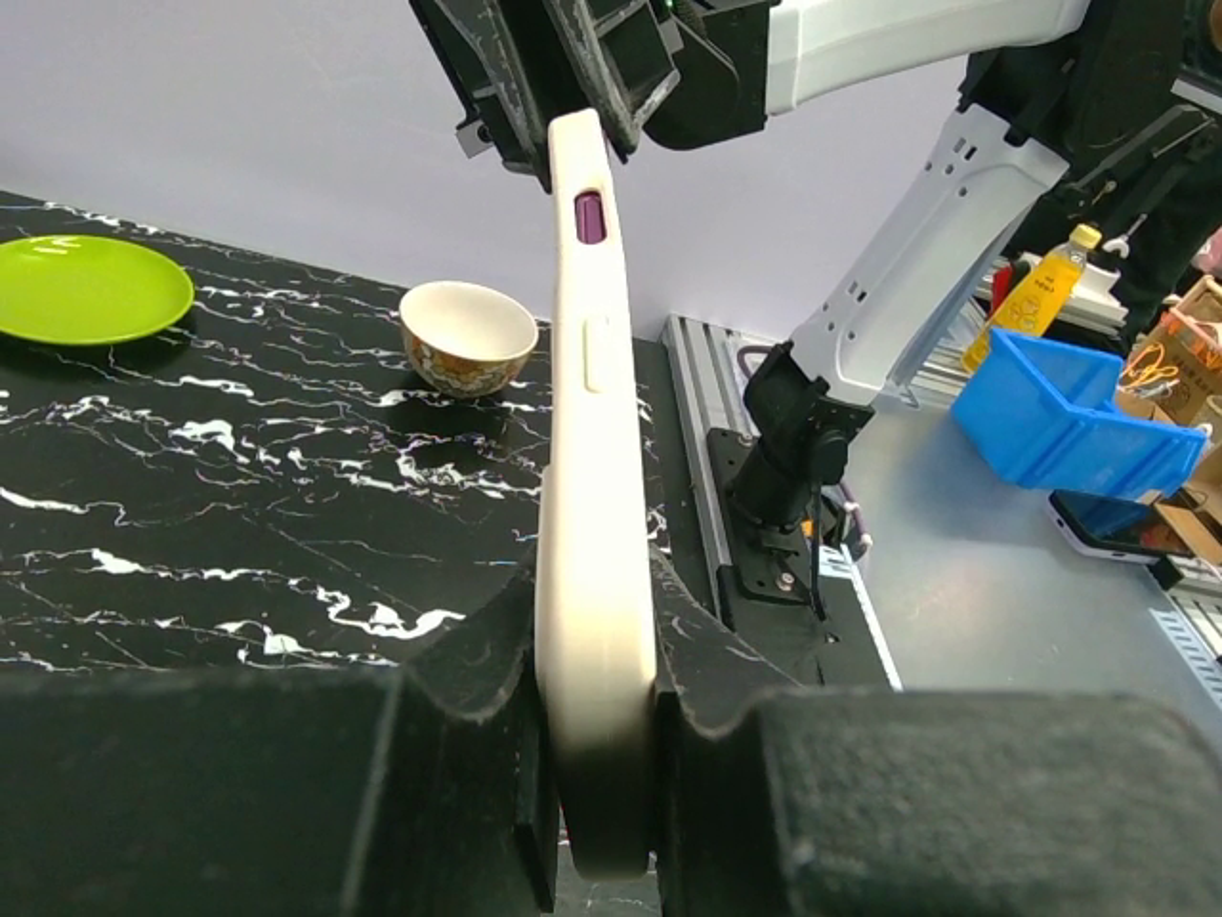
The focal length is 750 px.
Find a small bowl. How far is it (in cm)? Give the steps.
Location: (468, 335)
Opposite edges: (403, 339), (537, 339)
Apparent span = 537 - 403 = 134 px
Actual span ≈ 11.2 cm
Distance = focal length × actual span / apparent span = 750 × 11.2 / 134 = 62.7 cm
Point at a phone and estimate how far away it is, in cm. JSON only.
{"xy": [1117, 530], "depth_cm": 79.5}
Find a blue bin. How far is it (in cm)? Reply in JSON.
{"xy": [1037, 411], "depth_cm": 78.4}
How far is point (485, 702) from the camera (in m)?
0.07
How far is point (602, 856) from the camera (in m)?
0.09
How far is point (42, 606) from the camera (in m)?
0.40
